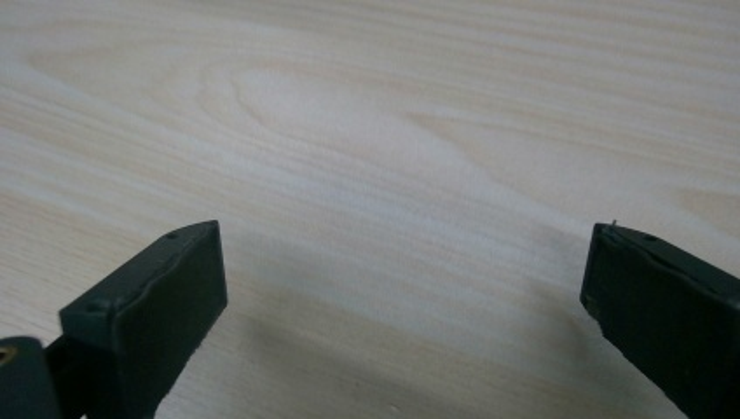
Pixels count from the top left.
Depth estimate for the spot at pixel (x=688, y=313), please. Give it in cm.
6.2
For the spot at pixel (x=533, y=124) and the spot at pixel (x=267, y=346), how much farther from the camera is the first? Give it in cm.
2.7
How far away does the spot at pixel (x=716, y=21) sit from the point where this was shot? Give it in cm.
14.5
